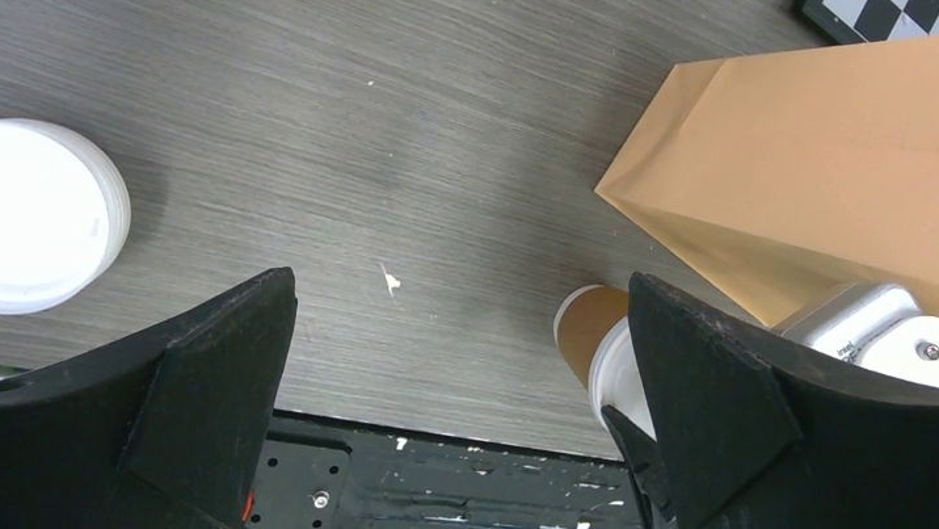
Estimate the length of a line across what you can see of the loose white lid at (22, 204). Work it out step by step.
Actual span ≈ 9.4 cm
Endpoints: (22, 118), (22, 314)
Apparent span = 314 − 118 = 196 px
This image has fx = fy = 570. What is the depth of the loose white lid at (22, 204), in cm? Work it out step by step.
Distance = focal length × actual span / apparent span = 570 × 9.4 / 196 = 27.3 cm
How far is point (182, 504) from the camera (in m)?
0.092
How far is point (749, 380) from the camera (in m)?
0.087
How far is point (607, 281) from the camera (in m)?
0.424
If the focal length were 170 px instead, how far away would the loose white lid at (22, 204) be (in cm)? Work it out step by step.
Distance = focal length × actual span / apparent span = 170 × 9.4 / 196 = 8.2 cm
